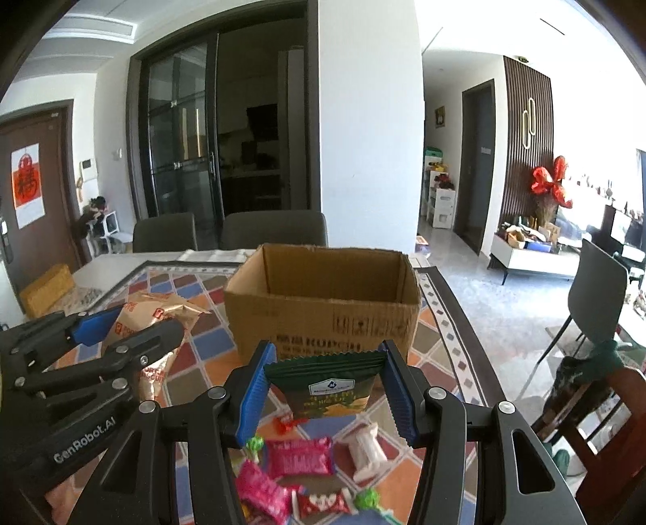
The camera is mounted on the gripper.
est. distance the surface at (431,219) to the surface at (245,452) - 3.75 meters.
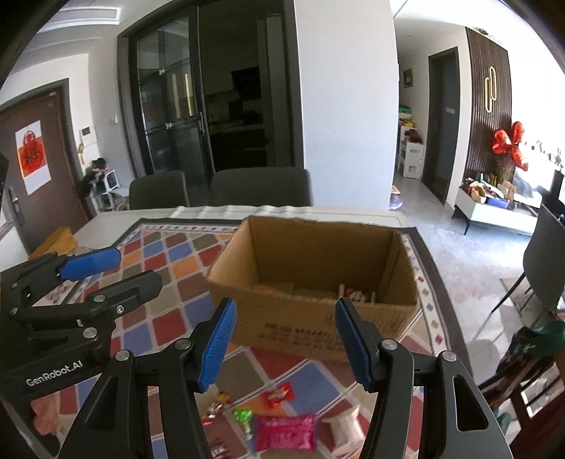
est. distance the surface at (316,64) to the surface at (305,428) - 1.46 meters.
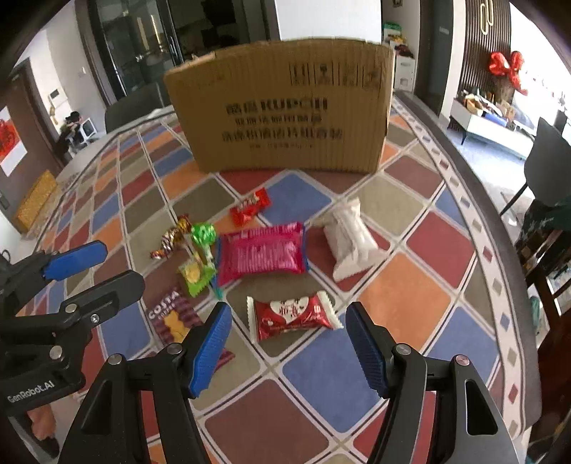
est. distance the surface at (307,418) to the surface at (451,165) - 0.35 meters.
